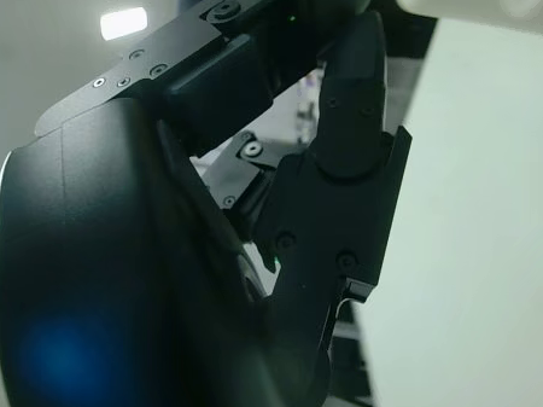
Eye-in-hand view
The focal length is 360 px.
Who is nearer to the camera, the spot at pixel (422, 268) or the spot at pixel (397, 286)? The spot at pixel (422, 268).
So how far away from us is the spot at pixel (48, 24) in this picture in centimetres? Approx. 253.2 cm.
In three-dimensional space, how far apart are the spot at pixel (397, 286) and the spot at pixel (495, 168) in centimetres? Approx. 29.9 cm.
